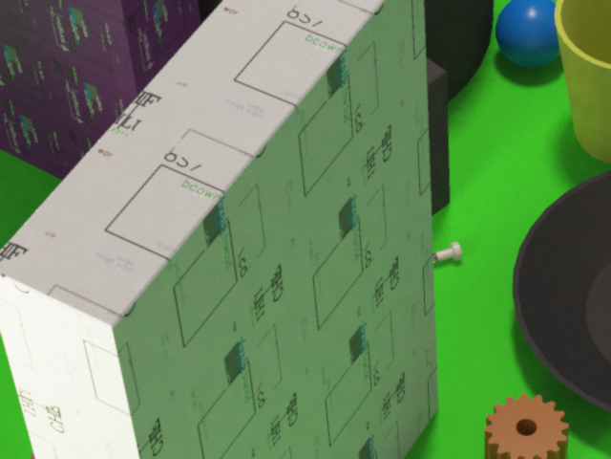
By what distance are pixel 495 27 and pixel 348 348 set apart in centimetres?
32.6

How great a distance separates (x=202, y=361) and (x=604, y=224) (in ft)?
1.22

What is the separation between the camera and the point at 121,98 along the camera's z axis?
1122mm

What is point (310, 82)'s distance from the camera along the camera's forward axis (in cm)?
83.4

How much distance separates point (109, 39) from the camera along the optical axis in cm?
109.2

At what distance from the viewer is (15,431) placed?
1.11m

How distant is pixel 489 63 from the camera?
1252 mm

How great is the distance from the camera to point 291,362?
3.006 feet

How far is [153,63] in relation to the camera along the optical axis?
3.646ft

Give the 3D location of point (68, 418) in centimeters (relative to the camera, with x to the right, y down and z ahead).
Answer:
(-8.7, 6.9, 83.3)

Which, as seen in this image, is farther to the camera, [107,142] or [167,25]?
[167,25]

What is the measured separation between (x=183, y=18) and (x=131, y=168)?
1.041 ft

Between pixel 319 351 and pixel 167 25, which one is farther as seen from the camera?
pixel 167 25

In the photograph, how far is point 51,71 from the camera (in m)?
1.14

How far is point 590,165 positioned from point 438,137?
10.2 centimetres

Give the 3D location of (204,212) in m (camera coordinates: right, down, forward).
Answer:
(-0.035, -0.006, 0.796)

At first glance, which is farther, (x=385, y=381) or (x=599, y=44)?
(x=599, y=44)
